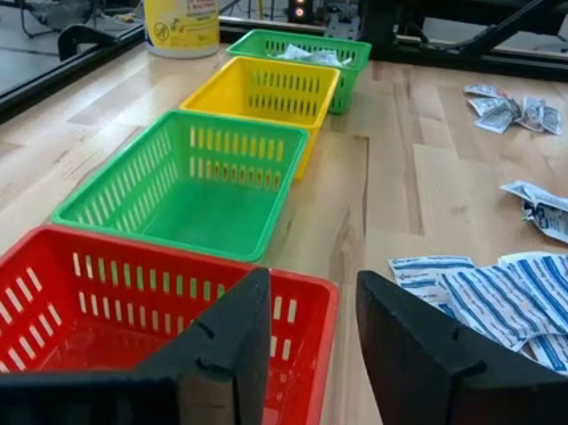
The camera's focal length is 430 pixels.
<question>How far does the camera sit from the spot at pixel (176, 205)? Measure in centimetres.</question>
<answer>36.4 cm</answer>
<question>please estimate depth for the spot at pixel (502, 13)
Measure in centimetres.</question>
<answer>74.6 cm</answer>
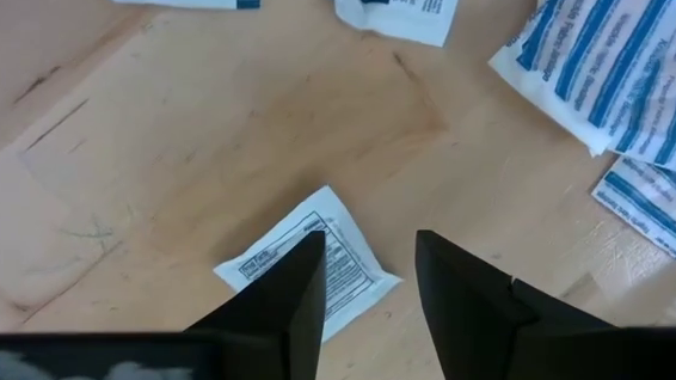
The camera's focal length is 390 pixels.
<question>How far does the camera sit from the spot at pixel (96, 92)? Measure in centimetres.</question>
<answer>12.2 cm</answer>
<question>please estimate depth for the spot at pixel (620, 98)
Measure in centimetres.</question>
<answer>13.7 cm</answer>
